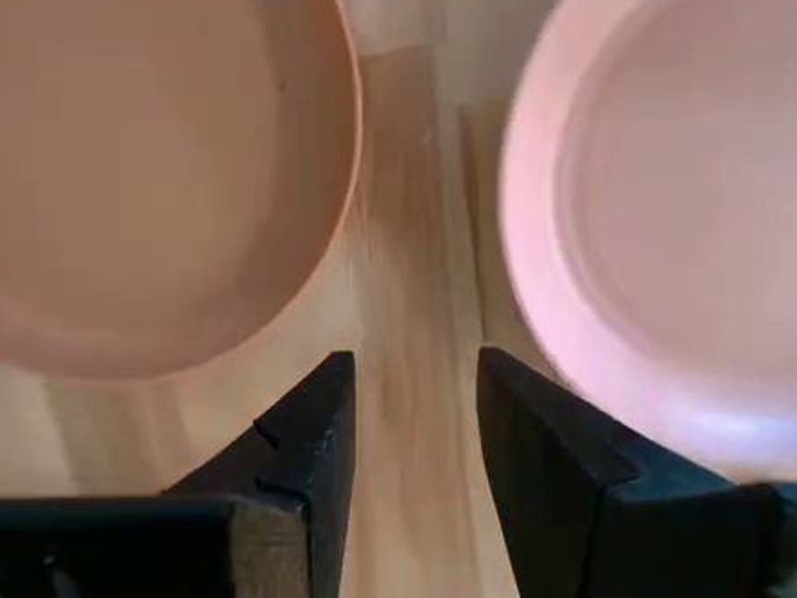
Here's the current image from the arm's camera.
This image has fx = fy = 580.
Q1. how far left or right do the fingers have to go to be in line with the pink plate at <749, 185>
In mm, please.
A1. The lateral shift required before the jaws line up with the pink plate at <749, 185> is 122 mm right.

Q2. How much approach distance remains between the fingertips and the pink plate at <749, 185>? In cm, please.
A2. For the fingertips to be even with the pink plate at <749, 185>, the arm must advance 10.1 cm.

